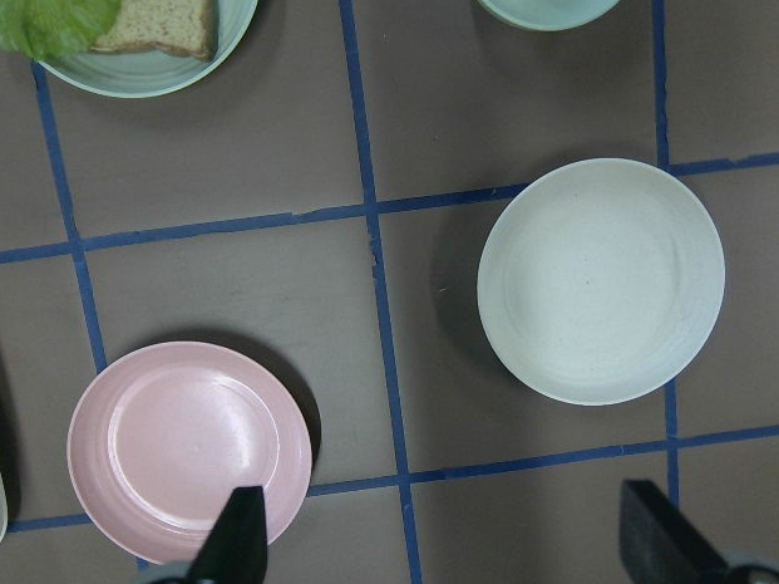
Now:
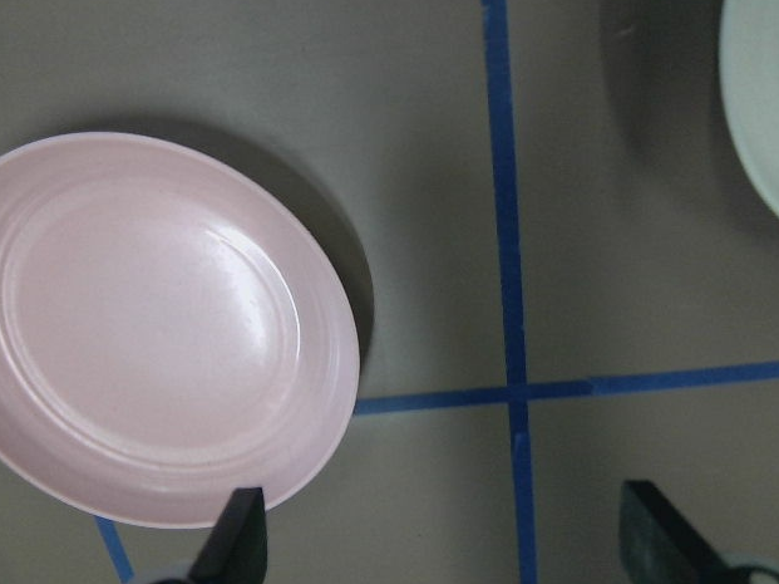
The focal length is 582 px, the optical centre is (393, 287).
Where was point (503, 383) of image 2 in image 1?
[395, 473]
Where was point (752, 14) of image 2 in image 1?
[492, 286]
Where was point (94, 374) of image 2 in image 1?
[154, 473]
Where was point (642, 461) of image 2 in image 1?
[481, 521]
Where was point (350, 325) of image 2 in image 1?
[306, 439]
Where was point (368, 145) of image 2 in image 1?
[317, 342]
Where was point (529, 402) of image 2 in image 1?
[411, 485]
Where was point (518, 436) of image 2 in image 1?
[406, 506]
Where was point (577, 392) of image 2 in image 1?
[437, 477]
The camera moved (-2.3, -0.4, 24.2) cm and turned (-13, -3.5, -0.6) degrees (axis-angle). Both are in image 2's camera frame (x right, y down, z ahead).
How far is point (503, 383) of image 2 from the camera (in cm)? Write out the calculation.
Same point in image 1: (395, 473)
Lens distortion: small
Corrected for the turn = (395, 473) rotated by (13, 3.5, 0.6) degrees = (429, 335)
Disparity in x = 429 − 503 = -74 px
Pixels from centre = 429 − 393 = 36 px
Depth = (focal length × move right − pixels from centre × move ahead) ÷ disparity = (582 × (-2.3) − 36 × 24.2) ÷ (-74) = (-1338.6 − 871.2) ÷ (-74) = -2209.8 ÷ (-74) = 29.9 cm
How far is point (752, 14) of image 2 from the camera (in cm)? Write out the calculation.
Same point in image 1: (492, 286)
Lens distortion: small
Corrected for the turn = (492, 286) rotated by (13, 3.5, 0.6) degrees = (533, 152)
Disparity in x = 533 − 752 = -219 px
Pixels from centre = 533 − 393 = 140 px
Depth = (focal length × move right − pixels from centre × move ahead) ÷ disparity = (582 × (-2.3) − 140 × 24.2) ÷ (-219) = (-1338.6 − 3388) ÷ (-219) = -4726.6 ÷ (-219) = 21.6 cm
